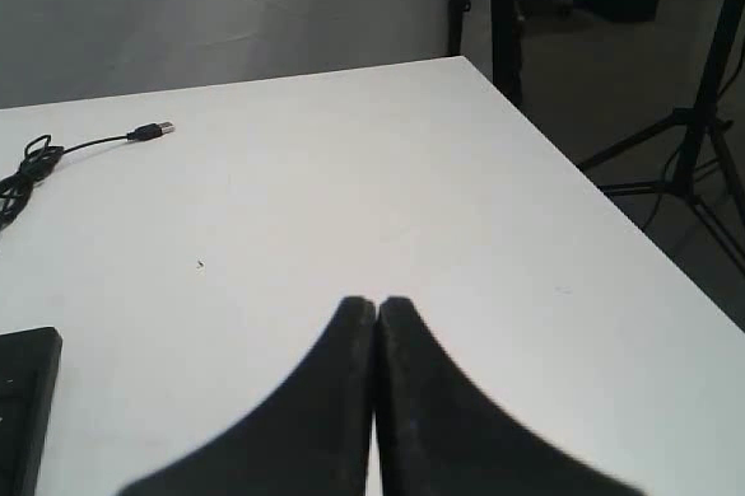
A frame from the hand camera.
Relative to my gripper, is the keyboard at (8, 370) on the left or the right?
left
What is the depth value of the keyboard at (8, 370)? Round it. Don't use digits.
thirty-two centimetres
